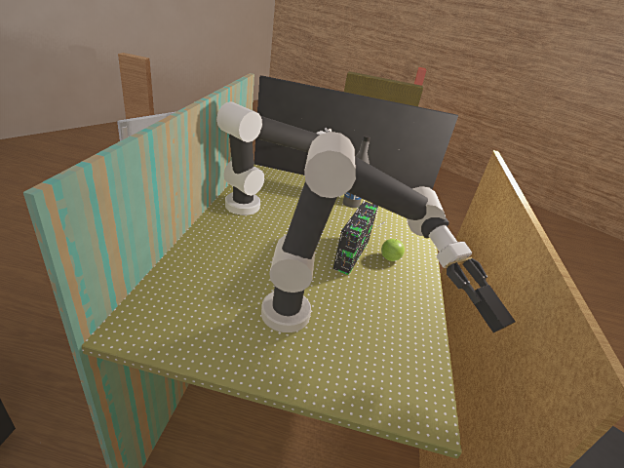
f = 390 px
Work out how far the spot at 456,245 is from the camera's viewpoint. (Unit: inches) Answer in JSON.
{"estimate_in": 40.7}
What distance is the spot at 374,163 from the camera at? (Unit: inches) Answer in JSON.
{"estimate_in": 74.1}
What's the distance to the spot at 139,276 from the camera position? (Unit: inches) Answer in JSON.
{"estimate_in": 42.8}
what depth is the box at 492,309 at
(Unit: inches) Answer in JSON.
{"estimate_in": 37.5}
